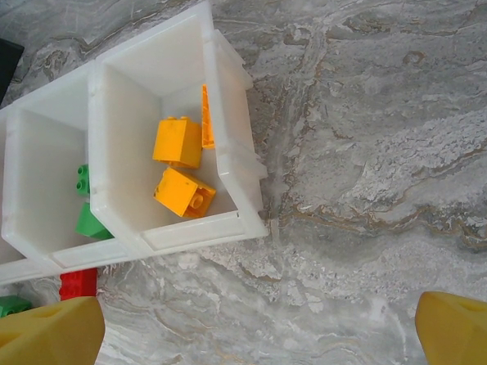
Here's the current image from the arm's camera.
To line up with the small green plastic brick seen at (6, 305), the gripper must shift left.
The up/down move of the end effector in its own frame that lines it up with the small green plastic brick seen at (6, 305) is 8 inches down.
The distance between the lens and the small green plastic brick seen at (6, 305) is 14 inches.
